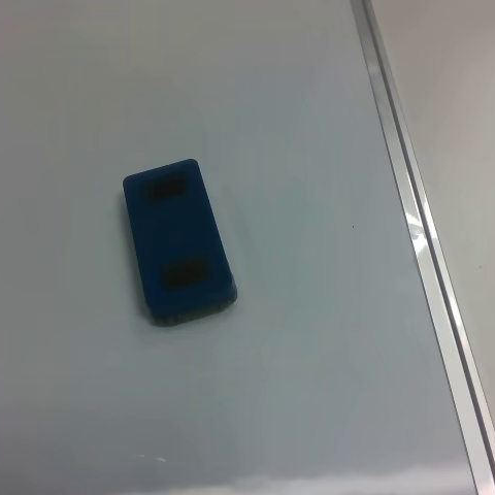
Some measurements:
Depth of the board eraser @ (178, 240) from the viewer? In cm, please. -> 40.1
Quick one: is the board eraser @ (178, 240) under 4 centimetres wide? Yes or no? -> No
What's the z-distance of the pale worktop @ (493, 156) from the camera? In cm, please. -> 44.2
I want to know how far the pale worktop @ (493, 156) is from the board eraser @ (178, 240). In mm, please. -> 231
